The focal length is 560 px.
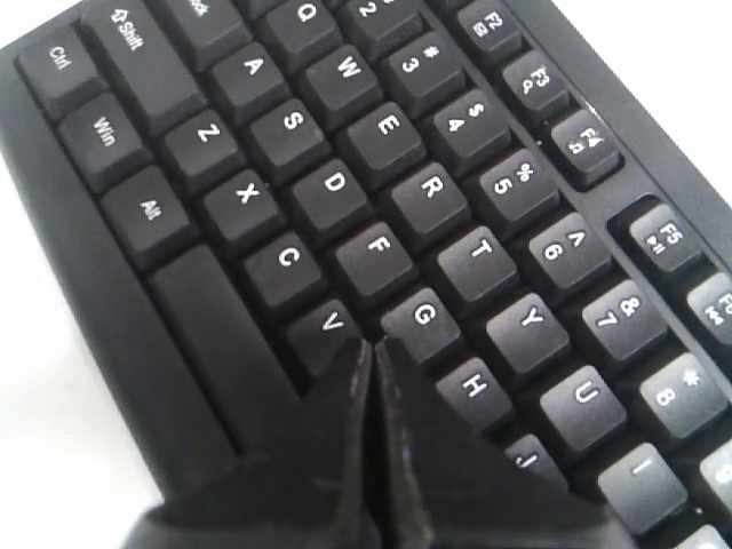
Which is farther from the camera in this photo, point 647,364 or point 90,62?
point 90,62

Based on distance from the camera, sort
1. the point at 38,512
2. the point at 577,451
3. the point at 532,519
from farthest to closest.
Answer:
1. the point at 38,512
2. the point at 577,451
3. the point at 532,519

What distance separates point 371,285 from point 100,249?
67 mm

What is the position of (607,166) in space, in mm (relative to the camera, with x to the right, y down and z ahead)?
(58, -20, 135)

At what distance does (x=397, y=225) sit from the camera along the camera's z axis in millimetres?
134

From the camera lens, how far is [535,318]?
0.127 meters

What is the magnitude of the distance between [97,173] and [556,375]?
0.119 m

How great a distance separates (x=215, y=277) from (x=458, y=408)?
0.063 metres

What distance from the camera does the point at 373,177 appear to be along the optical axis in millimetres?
136

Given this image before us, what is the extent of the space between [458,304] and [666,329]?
45 mm

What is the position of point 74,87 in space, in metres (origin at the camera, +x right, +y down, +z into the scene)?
(-0.074, -0.042, 0.145)

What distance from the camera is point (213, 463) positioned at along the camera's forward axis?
0.415ft

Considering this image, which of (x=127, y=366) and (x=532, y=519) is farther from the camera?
(x=127, y=366)

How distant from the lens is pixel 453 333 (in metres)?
0.126

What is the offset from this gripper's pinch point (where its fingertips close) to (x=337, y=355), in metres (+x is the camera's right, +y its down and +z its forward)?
(-0.007, -0.014, -0.014)

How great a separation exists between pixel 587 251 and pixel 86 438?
0.131m

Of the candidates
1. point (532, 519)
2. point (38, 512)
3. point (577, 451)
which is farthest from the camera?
point (38, 512)

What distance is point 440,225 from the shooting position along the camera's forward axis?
0.132 metres

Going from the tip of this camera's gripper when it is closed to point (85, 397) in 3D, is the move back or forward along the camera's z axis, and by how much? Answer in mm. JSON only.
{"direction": "forward", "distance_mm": 25}

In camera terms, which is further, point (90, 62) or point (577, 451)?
point (90, 62)

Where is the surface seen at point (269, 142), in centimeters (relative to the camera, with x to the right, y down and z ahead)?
(-2.4, -2.7, 13.9)

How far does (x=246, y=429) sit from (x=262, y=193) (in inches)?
2.14

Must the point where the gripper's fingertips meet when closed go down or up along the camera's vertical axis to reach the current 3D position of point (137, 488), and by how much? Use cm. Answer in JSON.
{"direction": "down", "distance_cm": 2.5}

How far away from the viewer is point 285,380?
4.98 inches

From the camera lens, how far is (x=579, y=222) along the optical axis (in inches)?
5.13

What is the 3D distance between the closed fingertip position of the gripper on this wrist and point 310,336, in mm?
22

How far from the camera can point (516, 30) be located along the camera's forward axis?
5.57 inches
